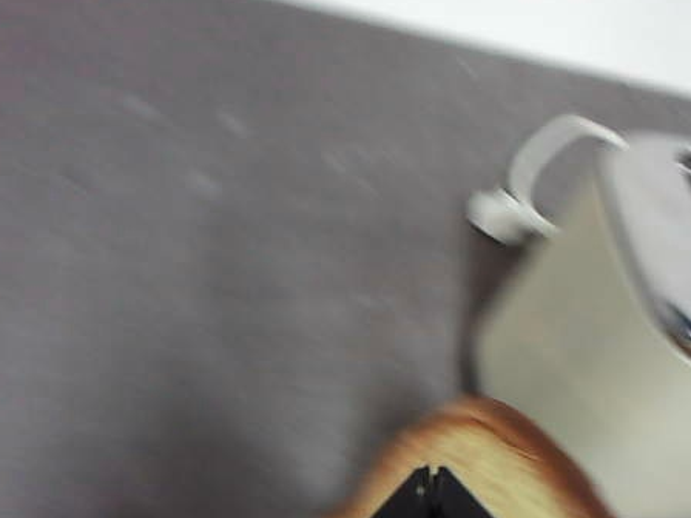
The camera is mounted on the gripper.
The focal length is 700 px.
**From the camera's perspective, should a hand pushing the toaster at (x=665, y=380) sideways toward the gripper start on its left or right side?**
right

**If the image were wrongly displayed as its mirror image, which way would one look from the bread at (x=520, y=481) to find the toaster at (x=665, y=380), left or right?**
left

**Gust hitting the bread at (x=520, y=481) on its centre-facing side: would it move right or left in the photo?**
right

